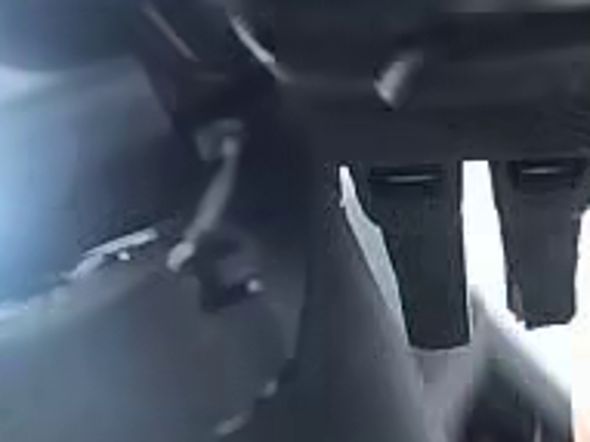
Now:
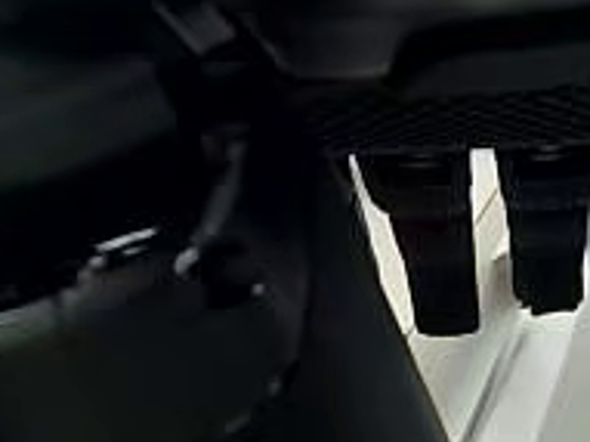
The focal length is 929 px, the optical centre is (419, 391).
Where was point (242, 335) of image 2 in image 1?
on the gripper
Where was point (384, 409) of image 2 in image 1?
on the gripper
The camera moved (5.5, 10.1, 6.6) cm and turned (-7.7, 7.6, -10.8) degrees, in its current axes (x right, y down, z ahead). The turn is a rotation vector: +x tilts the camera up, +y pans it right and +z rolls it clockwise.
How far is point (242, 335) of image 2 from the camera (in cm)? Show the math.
Same point in image 1: it moves with the camera, so can't triangulate
Depth by eye ≈ 5.8 cm
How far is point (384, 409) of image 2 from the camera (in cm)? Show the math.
Same point in image 1: it moves with the camera, so can't triangulate
Depth by eye ≈ 6.6 cm
